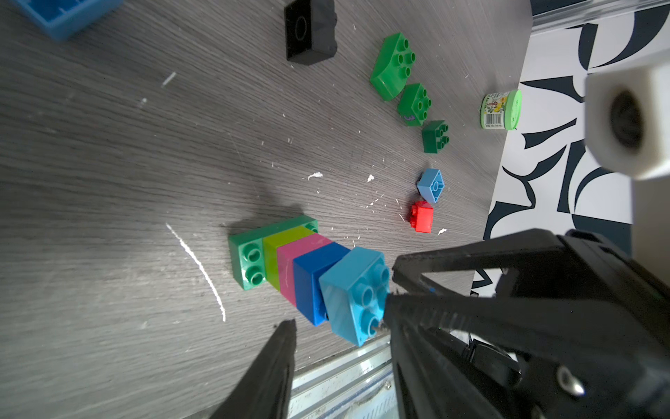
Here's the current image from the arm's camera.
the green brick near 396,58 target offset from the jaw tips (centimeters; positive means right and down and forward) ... +5.2, -10.1, +19.0
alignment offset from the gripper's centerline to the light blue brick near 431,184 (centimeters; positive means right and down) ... +11.9, +3.2
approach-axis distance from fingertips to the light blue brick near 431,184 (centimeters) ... 22.3
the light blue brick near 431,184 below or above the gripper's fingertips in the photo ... above
